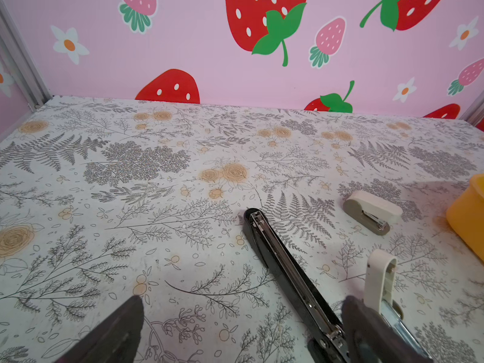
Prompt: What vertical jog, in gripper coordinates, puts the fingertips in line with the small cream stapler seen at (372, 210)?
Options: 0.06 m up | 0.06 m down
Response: 0.06 m down

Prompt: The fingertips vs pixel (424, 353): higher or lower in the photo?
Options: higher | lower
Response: higher

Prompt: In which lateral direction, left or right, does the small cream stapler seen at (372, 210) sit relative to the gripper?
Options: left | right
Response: right

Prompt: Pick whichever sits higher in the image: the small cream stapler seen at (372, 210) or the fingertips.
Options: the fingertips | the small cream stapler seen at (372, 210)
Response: the small cream stapler seen at (372, 210)

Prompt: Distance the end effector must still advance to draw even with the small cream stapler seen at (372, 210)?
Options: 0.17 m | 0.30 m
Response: 0.17 m

